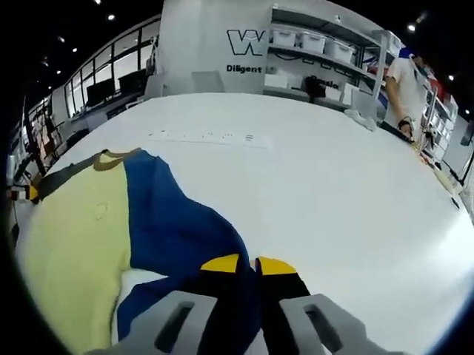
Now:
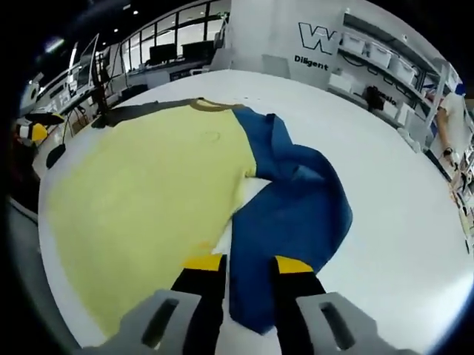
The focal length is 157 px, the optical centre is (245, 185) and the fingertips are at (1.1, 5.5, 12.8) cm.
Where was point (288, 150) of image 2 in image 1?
[170, 212]
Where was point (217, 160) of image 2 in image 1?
[100, 248]
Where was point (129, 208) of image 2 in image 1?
out of view
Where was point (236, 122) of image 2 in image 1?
[124, 180]
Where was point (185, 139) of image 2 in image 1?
[80, 220]
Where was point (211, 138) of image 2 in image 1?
[99, 213]
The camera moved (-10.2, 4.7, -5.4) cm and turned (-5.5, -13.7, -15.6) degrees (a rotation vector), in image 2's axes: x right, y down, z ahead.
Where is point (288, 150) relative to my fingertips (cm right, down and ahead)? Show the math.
In image 1: (170, 212)
Lens distortion: too large to triangulate
Estimated depth: about 20.4 cm
Right of the camera: about 5.9 cm
Down from the camera: about -4.7 cm
From the fingertips = (right, down, depth) - fingertips = (5.9, -4.7, 20.4) - (1.1, 5.5, 12.8) = (4.8, -10.2, 7.6) cm
Between the fingers? no
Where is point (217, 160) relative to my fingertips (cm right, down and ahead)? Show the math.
In image 1: (100, 248)
Lens distortion: too large to triangulate
Estimated depth: about 19.4 cm
Right of the camera = (x - centre x) * depth / focal length = (217 - 245) * 19.4 / 157 = -3.5 cm
Down from the camera = (y - centre y) * depth / focal length = (160 - 185) * 19.4 / 157 = -3.1 cm
From the fingertips = (right, down, depth) - fingertips = (-3.5, -3.1, 19.4) - (1.1, 5.5, 12.8) = (-4.6, -8.6, 6.6) cm
Between the fingers? no
